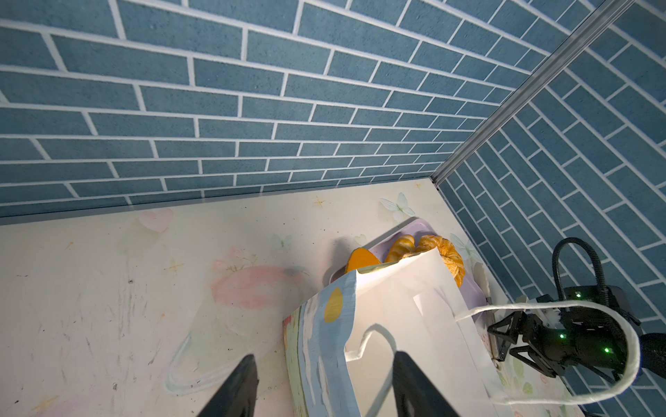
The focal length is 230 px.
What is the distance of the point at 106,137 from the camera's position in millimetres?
328

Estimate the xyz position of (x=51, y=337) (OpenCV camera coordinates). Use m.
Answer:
(-0.366, 0.135, 0.311)

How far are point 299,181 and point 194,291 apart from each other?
315mm

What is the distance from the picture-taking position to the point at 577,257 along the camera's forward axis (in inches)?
23.22

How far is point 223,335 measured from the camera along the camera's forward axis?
0.38m

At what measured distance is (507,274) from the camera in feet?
2.38

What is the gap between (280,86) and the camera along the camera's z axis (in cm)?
35.6

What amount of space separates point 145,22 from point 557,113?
83.7 cm

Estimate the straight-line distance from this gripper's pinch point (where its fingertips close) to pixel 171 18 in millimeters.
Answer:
346

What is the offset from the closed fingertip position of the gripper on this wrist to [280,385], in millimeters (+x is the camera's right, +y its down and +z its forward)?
(-70, 183, 280)

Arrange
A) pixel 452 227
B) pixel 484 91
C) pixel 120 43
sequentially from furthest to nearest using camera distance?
pixel 452 227 > pixel 484 91 > pixel 120 43

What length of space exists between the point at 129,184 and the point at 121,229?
0.07m

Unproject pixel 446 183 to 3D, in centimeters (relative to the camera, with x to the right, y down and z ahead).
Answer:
(44.3, -15.0, 84.7)

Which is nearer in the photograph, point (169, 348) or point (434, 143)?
point (169, 348)

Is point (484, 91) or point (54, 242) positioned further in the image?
point (484, 91)

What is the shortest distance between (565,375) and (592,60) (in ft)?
2.38

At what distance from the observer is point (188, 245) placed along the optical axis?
426mm

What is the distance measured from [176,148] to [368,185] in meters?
0.47

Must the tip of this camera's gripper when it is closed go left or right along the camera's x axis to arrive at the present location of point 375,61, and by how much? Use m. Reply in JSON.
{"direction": "right", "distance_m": 0.084}

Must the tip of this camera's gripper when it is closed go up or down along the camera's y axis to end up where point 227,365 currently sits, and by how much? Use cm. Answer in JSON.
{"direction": "down", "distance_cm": 14.8}

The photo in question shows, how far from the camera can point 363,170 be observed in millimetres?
649

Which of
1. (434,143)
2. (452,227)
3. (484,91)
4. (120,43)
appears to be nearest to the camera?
(120,43)

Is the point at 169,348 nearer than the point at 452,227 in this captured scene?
Yes

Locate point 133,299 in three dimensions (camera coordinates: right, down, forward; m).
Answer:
(-0.296, 0.102, 0.362)

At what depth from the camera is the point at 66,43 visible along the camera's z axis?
239mm

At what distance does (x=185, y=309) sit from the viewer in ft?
1.24

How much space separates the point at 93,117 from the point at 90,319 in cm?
26.0
